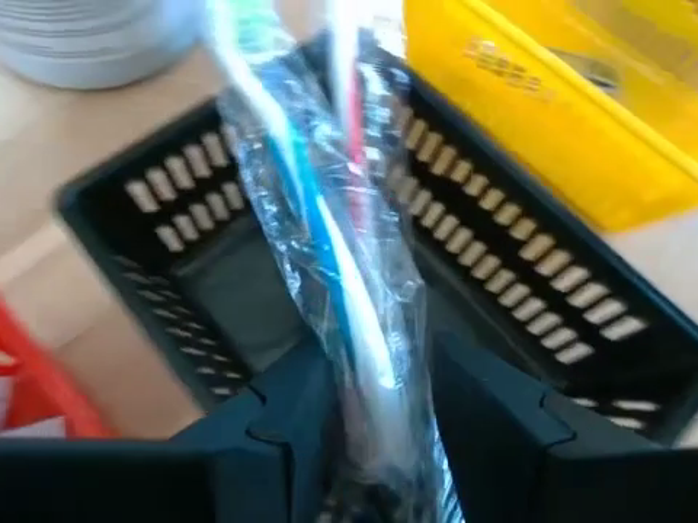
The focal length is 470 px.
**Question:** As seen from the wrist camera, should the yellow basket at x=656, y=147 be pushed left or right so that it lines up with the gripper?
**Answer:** left

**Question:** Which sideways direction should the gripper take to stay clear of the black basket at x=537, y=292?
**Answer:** left

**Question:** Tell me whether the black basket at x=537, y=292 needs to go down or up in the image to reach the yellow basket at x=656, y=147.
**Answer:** up

